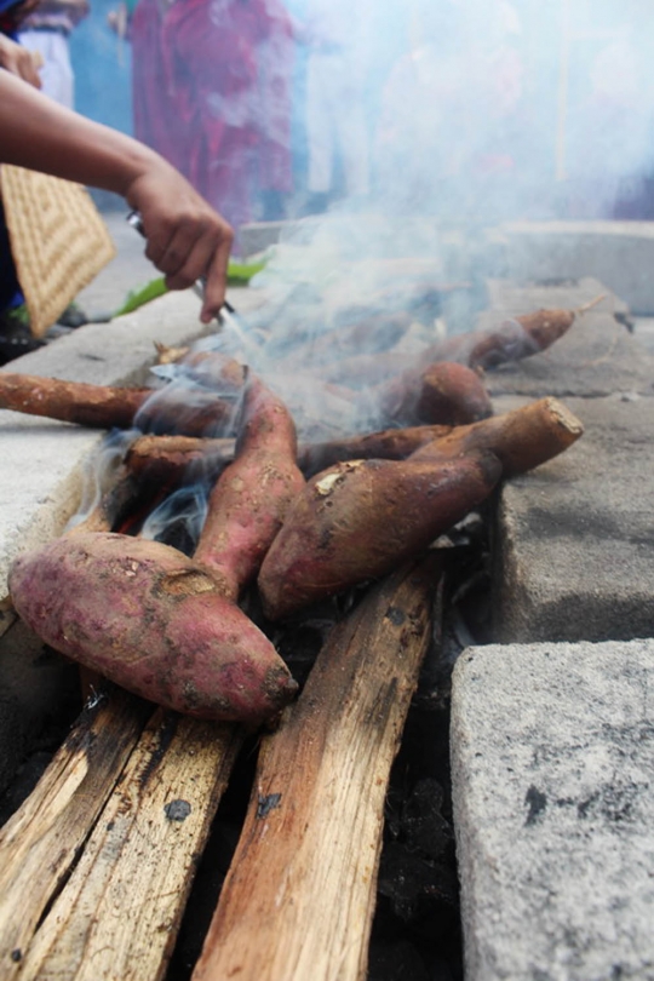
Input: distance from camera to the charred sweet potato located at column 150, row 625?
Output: 496 mm
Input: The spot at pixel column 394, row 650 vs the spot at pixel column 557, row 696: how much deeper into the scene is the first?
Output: 73 mm
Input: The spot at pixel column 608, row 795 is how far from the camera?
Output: 424 mm
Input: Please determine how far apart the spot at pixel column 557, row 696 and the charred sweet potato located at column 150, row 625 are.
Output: 202 mm
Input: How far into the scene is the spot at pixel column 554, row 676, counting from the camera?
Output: 473 mm
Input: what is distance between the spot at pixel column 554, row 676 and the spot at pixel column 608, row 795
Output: 66 mm
